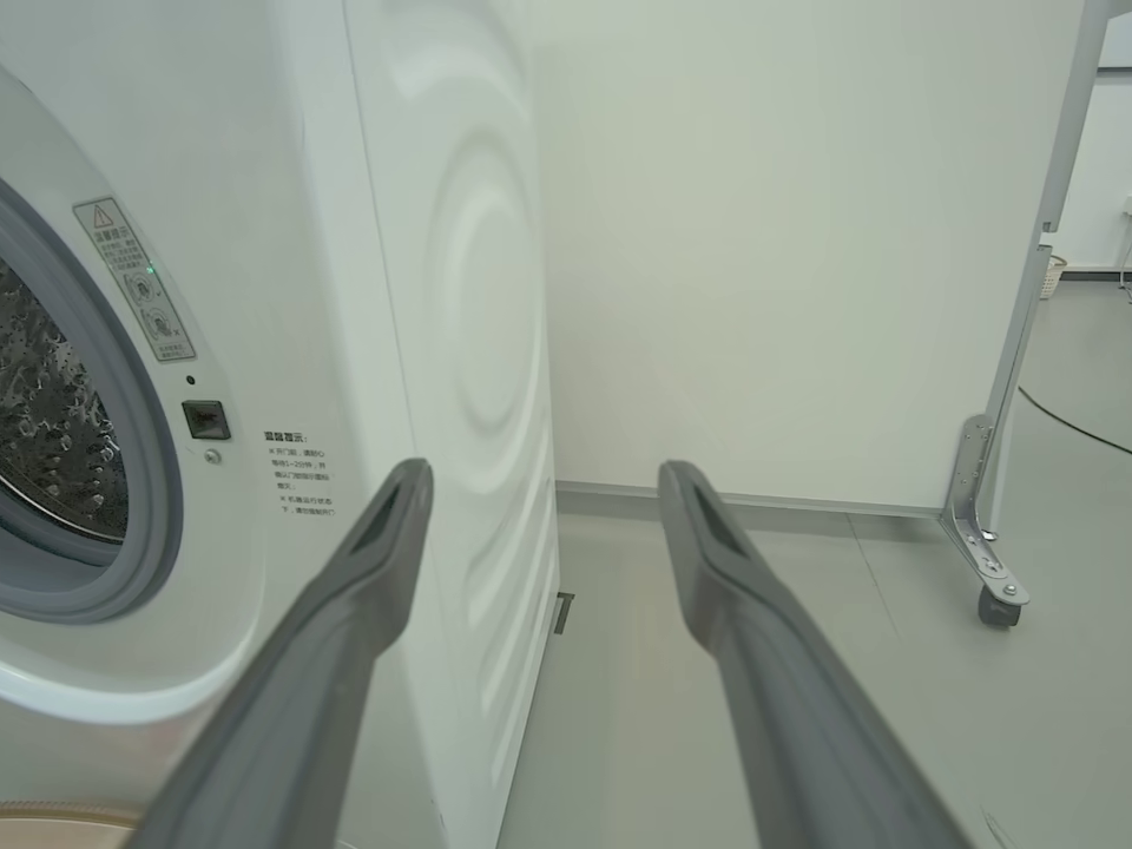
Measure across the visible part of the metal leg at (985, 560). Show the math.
Physical size ≈ 26.3 cm
Edge pixels: (960, 440), (999, 625)
Apparent size = √((999 − 960)² + (625 − 440)²) = 189 px
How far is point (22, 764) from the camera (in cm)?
50.2
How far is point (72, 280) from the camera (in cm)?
28.5
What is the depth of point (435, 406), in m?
0.353
